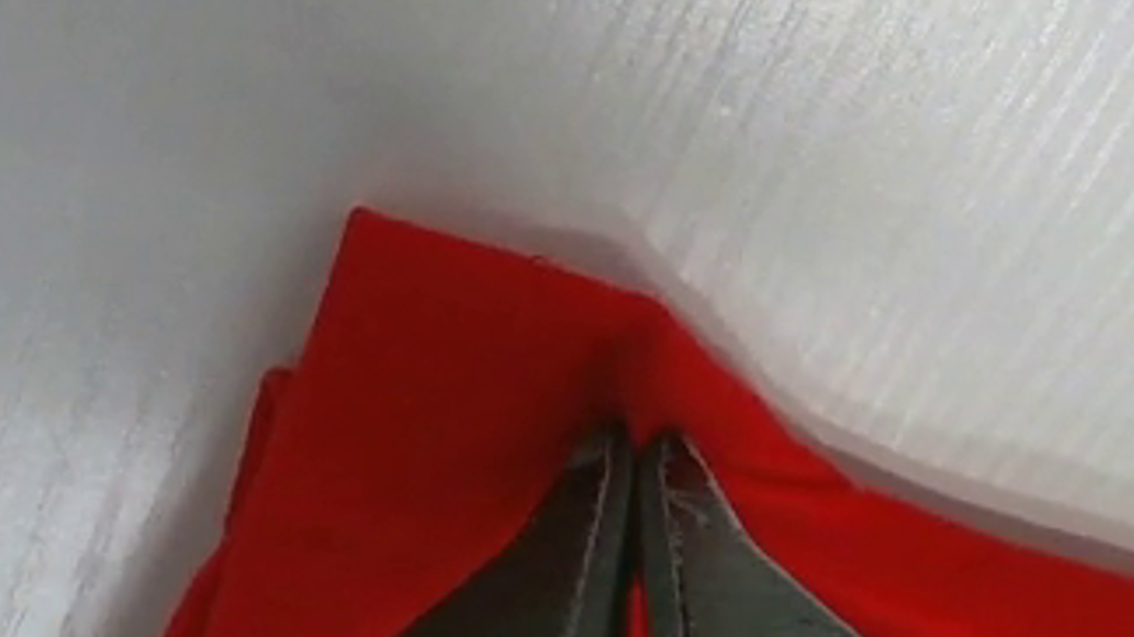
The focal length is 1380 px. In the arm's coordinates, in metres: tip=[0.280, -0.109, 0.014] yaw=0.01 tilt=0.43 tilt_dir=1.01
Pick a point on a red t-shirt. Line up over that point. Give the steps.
Red t-shirt: at (449, 435)
Spot straight below the gripper: (621, 425)
Error right in the image ≈ -0.020 m
Error up in the image ≈ 0.004 m
Image right, in the arm's axes = (cos(yaw), sin(yaw)) = (cos(0.01), sin(0.01)) = (1.000, 0.010)
Image up, in the arm's axes = (-sin(yaw), cos(yaw)) = (-0.010, 1.000)
Move = error right × image right + error up × image up = -0.020 × (1.000, 0.010) + 0.004 × (-0.010, 1.000) = (-0.020, 0.004) m
Target = tip + move = (0.280, -0.109) + (-0.020, 0.004) = (0.260, -0.105) m
Length of the move = √((-0.020)² + 0.004²) = 0.02040 m
Lined up to begin with (within 0.02 m)? 0.02040 ≥ 0.02, so no
